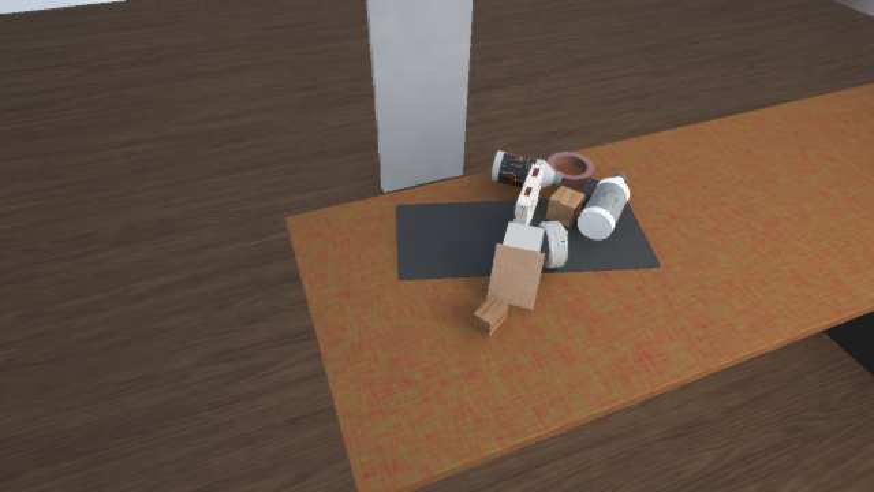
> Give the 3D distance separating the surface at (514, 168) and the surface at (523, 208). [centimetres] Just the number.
17.6
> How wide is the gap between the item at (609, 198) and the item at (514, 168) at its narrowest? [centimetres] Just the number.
7.2
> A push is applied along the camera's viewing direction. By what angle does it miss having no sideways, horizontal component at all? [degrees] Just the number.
45
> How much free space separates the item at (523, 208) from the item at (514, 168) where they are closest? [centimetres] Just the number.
2.3
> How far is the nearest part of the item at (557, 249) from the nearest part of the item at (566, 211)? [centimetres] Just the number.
6.8
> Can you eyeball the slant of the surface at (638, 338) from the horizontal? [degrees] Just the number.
0
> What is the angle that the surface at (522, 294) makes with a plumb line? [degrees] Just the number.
30
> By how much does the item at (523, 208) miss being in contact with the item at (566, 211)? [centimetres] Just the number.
2.7
